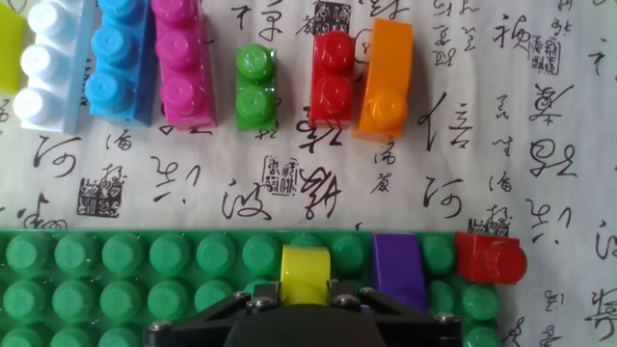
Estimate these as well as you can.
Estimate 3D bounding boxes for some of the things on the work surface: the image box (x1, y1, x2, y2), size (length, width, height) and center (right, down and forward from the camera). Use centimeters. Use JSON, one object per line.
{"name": "green toy block", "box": [235, 44, 277, 132], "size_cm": [6.0, 2.9, 3.8], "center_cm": [-3.9, -6.3, 33.4]}

